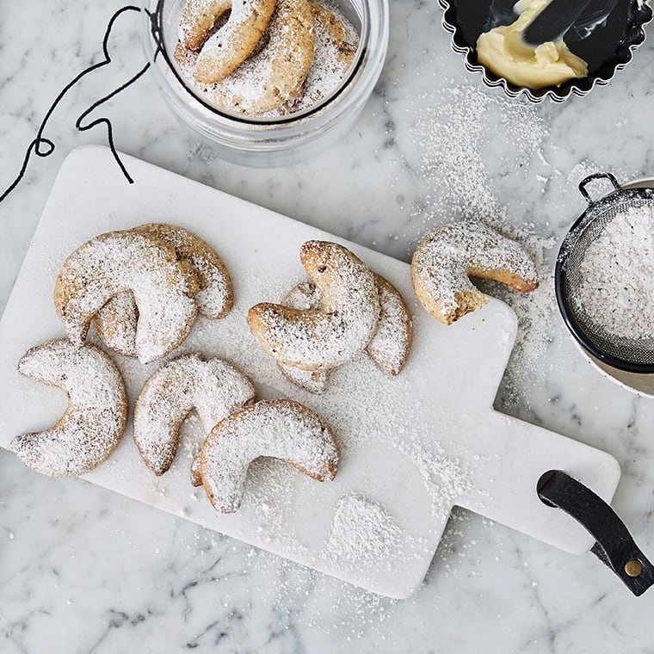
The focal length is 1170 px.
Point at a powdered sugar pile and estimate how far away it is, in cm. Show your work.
Pixel: (364, 534)
Opposite edges: (332, 520), (405, 552)
Apparent span = √((405 − 332)² + (552 − 520)²) = 80 px
True span ≈ 4.1 cm
Distance from the camera = focal length × true span ÷ apparent span = 1170 × 4.1 ÷ 80 = 60.0 cm
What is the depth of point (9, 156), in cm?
63.6
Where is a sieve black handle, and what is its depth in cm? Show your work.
Pixel: (595, 177)
Opposite edges: (579, 191), (614, 178)
Apparent span = √((614 − 579)² + (191 − 178)²) = 37 px
True span ≈ 1.9 cm
Distance from the camera = focal length × true span ÷ apparent span = 1170 × 1.9 ÷ 37 = 60.1 cm
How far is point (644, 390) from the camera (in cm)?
60.7
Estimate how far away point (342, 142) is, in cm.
62.7
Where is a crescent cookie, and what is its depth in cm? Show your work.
Pixel: (135, 276)
Opposite edges: (61, 269), (195, 307)
Apparent span = √((195 − 61)² + (307 − 269)²) = 139 px
True span ≈ 7.0 cm
Distance from the camera = focal length × true span ÷ apparent span = 1170 × 7.0 ÷ 139 = 58.9 cm
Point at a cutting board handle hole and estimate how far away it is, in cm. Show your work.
Pixel: (542, 485)
Opposite edges: (545, 472), (546, 505)
Apparent span = √((546 − 545)² + (505 − 472)²) = 33 px
True span ≈ 1.7 cm
Distance from the camera = focal length × true span ÷ apparent span = 1170 × 1.7 ÷ 33 = 60.3 cm
